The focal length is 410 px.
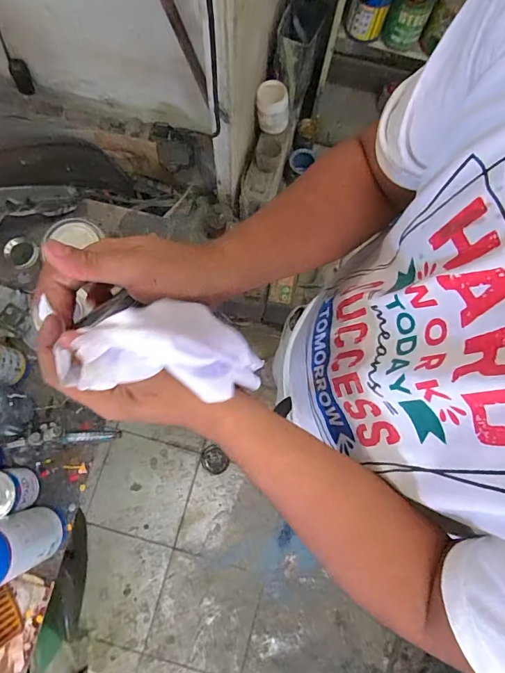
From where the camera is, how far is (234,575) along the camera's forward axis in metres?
1.347

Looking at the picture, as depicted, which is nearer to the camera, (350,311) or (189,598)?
(350,311)

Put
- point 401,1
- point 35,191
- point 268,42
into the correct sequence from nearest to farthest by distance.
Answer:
1. point 35,191
2. point 401,1
3. point 268,42

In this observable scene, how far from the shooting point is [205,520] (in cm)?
137.4

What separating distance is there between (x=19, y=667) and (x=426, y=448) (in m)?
0.742

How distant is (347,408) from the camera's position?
0.363 m

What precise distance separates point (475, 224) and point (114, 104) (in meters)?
1.576

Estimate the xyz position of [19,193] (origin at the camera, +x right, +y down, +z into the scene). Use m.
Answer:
(-0.399, -0.245, 0.709)

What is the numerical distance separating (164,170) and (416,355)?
1517mm

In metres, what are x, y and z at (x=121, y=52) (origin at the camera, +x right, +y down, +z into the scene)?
(-0.408, -0.885, 1.288)

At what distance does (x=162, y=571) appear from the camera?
133.2cm

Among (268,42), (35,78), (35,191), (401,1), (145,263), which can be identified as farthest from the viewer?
(35,78)

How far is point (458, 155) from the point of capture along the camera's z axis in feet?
0.866

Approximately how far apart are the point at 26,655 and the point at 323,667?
1033 mm

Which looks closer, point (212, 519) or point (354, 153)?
point (354, 153)

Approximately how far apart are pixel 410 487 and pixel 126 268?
263 millimetres

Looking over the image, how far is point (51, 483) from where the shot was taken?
705mm

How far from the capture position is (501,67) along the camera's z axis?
23.6cm

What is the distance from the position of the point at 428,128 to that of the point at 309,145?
59.59 inches

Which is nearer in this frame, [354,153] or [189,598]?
[354,153]

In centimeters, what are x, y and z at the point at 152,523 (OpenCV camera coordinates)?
(-32.9, 61.6, 136.4)

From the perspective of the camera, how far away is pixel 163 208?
1.378 m

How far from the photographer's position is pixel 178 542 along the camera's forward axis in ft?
4.451
